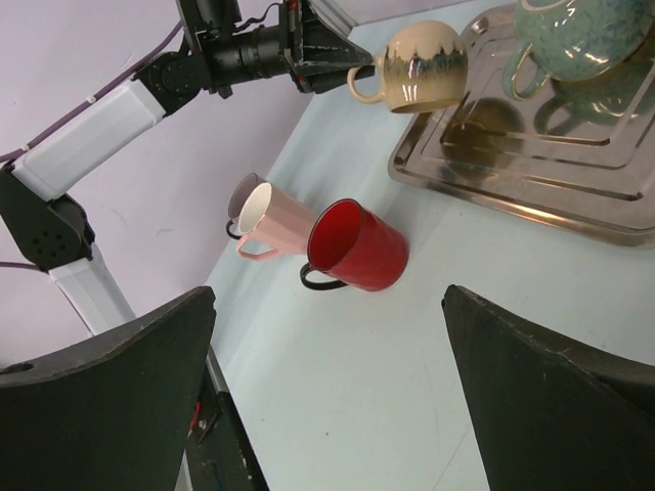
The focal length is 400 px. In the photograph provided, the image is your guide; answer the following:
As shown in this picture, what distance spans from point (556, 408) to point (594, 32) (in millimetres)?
379

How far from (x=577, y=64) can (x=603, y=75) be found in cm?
3.9

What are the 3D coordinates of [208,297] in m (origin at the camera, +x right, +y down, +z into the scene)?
(-0.044, 0.017, 0.142)

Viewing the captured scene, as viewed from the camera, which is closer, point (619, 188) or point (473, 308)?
point (473, 308)

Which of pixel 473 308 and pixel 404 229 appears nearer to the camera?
pixel 473 308

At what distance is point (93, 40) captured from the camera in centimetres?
71.3

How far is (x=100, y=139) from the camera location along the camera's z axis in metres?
0.473

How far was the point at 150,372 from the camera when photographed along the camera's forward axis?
0.097 metres

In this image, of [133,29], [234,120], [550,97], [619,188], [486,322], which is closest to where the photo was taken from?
[486,322]

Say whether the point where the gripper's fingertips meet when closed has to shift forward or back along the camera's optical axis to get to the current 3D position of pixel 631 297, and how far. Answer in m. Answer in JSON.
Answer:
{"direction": "forward", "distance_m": 0.138}

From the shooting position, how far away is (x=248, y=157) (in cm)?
91.1

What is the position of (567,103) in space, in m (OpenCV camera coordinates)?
(0.234, -0.143, 0.394)

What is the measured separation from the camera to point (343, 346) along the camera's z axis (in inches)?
19.40

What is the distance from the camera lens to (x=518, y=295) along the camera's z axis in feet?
1.154

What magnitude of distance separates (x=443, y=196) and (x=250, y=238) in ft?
0.909

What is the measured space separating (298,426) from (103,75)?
27.92 inches

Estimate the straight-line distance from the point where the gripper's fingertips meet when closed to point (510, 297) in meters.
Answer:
0.264

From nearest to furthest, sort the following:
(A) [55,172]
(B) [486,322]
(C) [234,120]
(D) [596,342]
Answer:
(B) [486,322] < (D) [596,342] < (A) [55,172] < (C) [234,120]

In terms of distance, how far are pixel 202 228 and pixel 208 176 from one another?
124 mm

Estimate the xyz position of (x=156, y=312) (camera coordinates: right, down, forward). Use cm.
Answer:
(-5.0, 1.8, 11.2)

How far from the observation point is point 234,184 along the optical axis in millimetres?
923

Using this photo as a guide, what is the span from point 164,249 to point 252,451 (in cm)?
53.4

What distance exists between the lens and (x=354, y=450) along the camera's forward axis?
0.416 m

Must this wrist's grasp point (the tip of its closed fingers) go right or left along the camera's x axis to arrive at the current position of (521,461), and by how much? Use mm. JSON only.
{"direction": "right", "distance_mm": 44}

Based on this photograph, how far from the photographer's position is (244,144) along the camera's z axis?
2.942 feet

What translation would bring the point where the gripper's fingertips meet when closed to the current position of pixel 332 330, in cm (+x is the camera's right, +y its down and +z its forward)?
(0.1, 9.1, 37.1)

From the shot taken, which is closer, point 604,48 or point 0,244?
point 604,48
